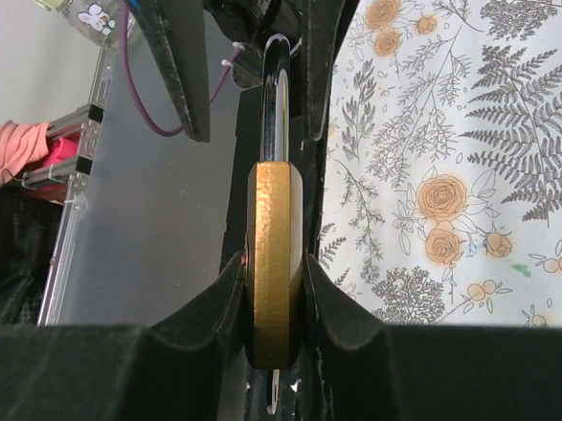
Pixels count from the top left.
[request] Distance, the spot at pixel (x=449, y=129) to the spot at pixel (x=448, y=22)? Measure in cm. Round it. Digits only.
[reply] 11
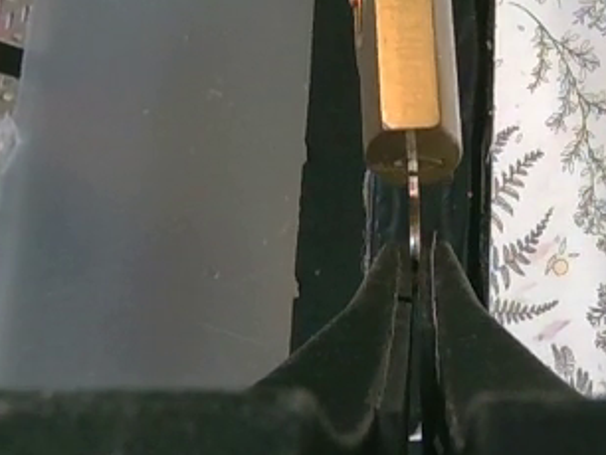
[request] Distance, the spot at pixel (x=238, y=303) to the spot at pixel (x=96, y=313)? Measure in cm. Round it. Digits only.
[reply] 16
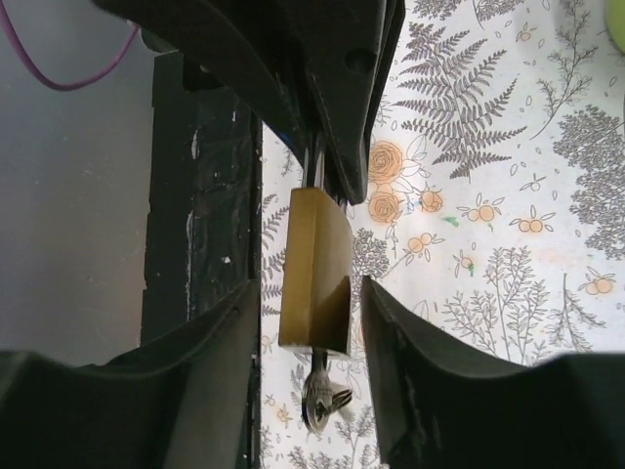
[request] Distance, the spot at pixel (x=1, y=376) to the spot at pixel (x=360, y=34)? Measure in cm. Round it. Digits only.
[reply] 9
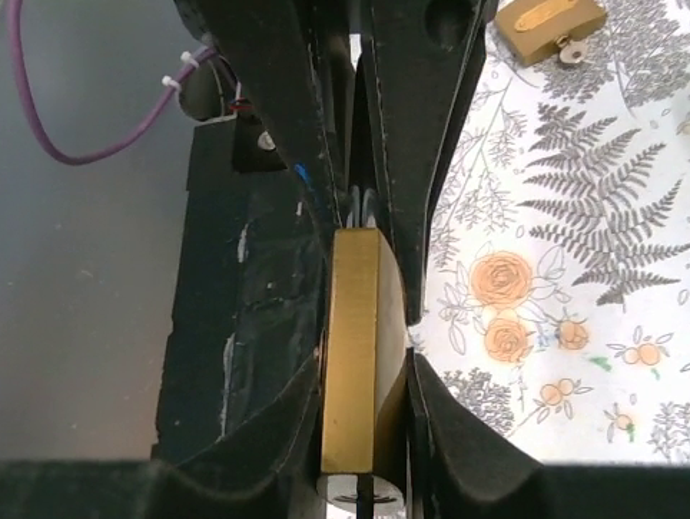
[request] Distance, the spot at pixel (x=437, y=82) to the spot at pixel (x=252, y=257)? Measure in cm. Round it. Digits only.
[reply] 34
